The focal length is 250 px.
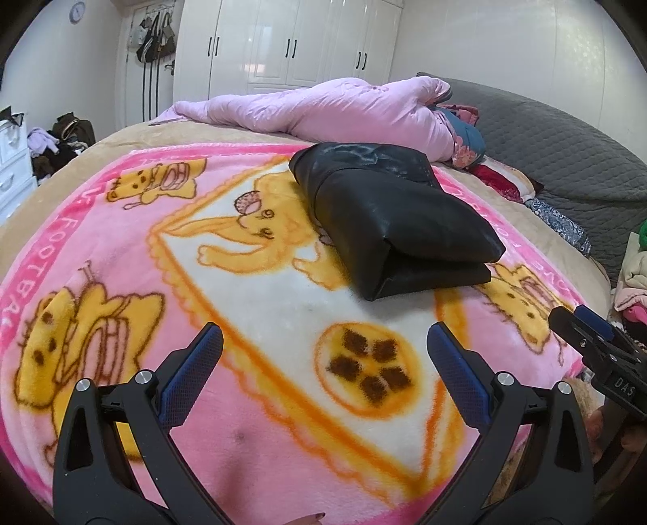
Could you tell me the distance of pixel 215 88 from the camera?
193.0cm

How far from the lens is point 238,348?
184 mm

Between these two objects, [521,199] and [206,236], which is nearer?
[206,236]

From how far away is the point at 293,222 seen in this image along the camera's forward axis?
0.363m

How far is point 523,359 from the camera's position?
0.633 ft

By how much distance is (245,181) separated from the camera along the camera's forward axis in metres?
0.450

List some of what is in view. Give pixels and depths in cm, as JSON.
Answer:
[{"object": "pink blanket", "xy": [251, 424], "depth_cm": 13.5}]

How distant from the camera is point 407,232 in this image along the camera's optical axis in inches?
8.55

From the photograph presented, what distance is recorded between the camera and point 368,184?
0.884ft

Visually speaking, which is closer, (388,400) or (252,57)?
(388,400)

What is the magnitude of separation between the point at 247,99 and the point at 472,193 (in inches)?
39.35

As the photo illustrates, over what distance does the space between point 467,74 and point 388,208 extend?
2.135m

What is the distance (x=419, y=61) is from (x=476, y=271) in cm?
266.0

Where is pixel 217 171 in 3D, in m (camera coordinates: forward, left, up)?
(0.472, 0.224, 0.183)

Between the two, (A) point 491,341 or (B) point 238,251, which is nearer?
(A) point 491,341

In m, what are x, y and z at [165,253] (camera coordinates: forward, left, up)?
(0.262, 0.194, 0.005)

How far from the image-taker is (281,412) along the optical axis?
14.6 centimetres

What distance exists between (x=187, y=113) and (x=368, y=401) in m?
1.635
